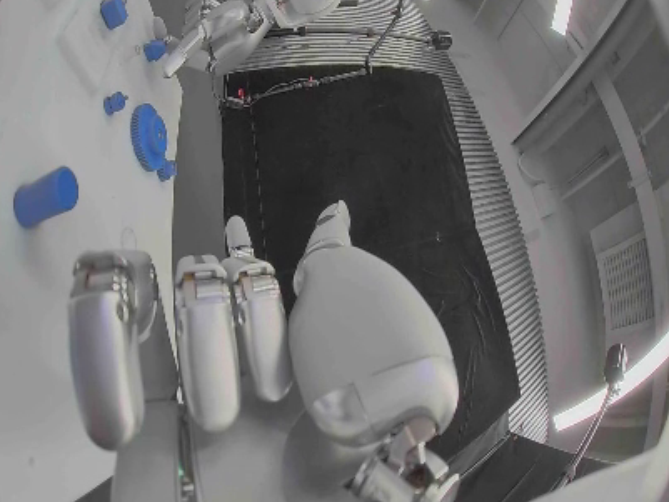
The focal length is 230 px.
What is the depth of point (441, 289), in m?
0.958
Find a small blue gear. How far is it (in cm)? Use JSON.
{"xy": [149, 132], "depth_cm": 19.7}
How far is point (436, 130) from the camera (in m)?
1.134
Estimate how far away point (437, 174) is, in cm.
108.4
